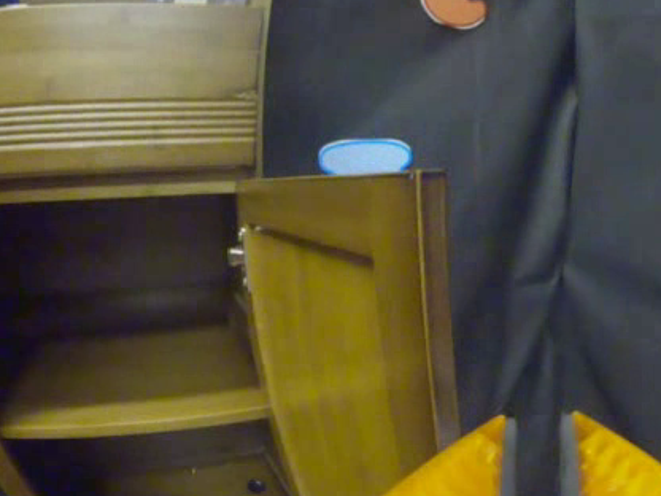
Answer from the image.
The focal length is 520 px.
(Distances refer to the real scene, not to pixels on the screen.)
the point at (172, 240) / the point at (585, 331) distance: 82.6 centimeters
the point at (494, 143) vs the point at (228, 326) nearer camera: the point at (228, 326)
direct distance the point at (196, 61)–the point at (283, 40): 50.7 centimeters
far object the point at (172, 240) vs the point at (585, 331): the point at (585, 331)
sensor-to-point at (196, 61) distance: 38.0 centimeters
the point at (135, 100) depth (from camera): 36.6 centimeters
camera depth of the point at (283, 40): 82.8 centimeters
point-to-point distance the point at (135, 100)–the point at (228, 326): 41.9 centimeters
